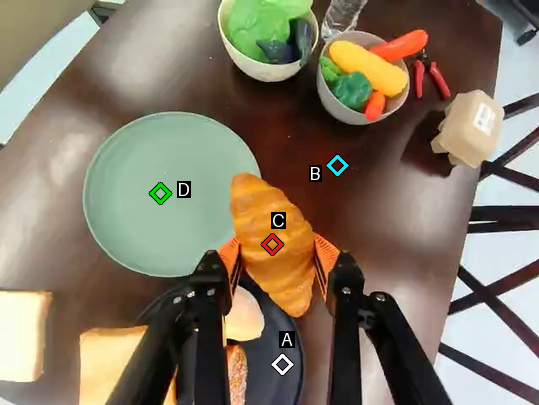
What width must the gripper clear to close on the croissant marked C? 6.3 centimeters.
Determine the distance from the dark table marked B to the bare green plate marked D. 31.1 centimeters.
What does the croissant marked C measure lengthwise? 13.2 centimeters.
